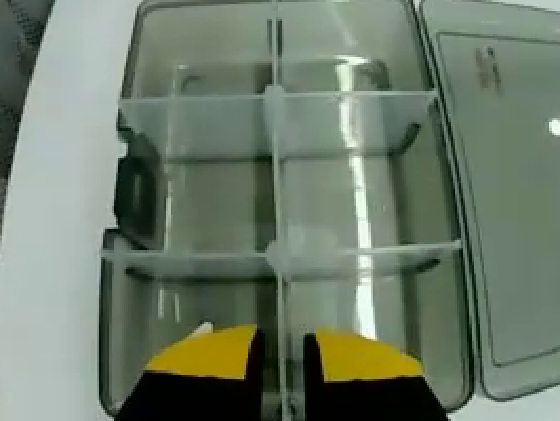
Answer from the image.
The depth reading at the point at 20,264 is 18.0 centimeters.
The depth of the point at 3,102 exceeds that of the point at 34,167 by 3.1 centimeters.
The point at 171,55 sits 18.4 centimeters from the camera.
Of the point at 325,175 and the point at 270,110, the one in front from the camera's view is the point at 270,110.
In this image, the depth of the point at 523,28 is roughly 17.3 centimeters.
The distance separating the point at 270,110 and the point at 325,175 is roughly 4.5 centimeters.
